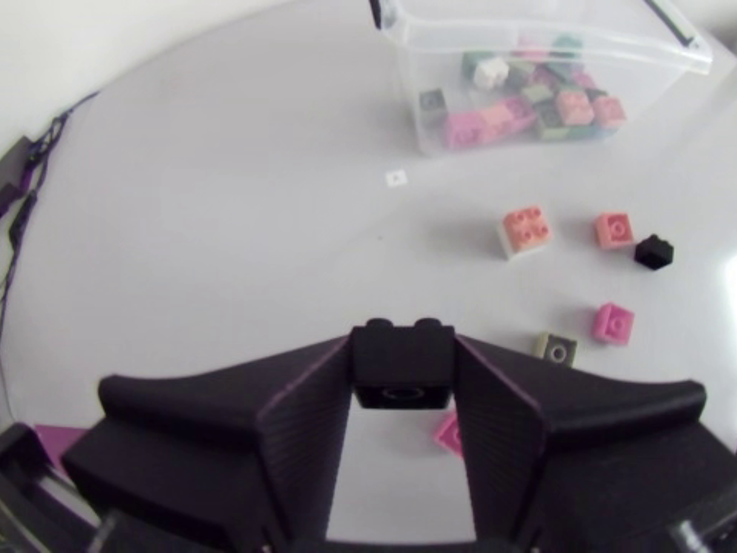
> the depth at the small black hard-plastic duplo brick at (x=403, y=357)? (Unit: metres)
Estimated at 0.099 m.
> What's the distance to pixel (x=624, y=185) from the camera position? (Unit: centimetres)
Around 29.4 cm.
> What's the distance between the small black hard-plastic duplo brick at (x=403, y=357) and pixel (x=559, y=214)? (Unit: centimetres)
Close to 27.5 cm.
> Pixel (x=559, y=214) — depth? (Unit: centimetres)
The depth is 29.6 cm.
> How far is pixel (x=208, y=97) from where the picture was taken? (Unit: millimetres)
Close to 382 mm.
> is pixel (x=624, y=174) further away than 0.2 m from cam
yep
